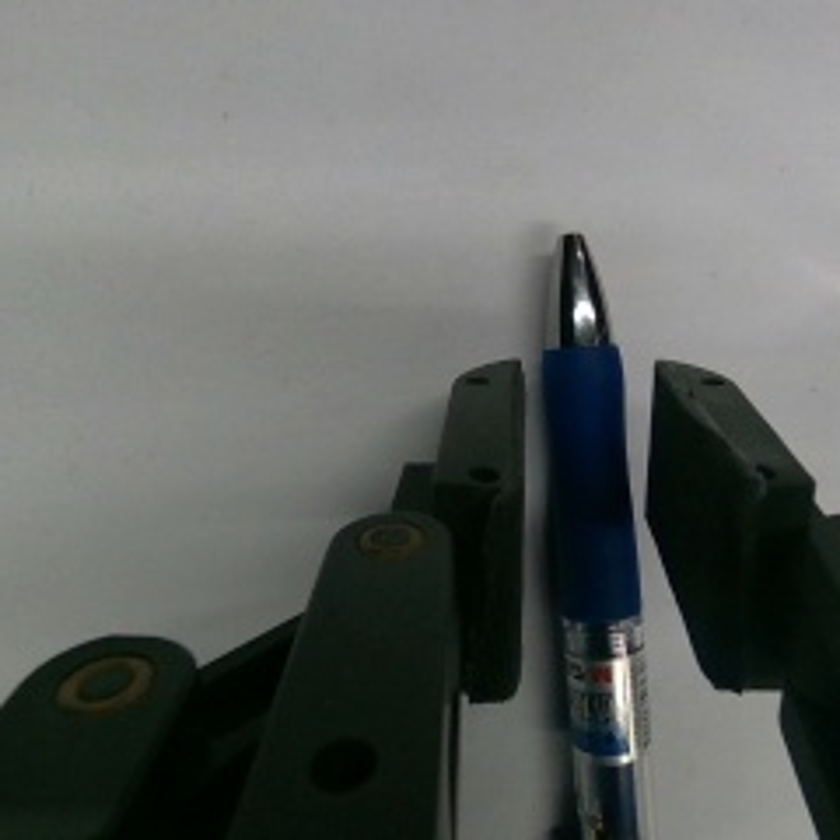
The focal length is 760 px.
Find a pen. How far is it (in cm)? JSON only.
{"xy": [589, 502], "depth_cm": 10.0}
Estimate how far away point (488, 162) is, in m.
0.110
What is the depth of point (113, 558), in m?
0.096
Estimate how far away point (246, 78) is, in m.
0.099
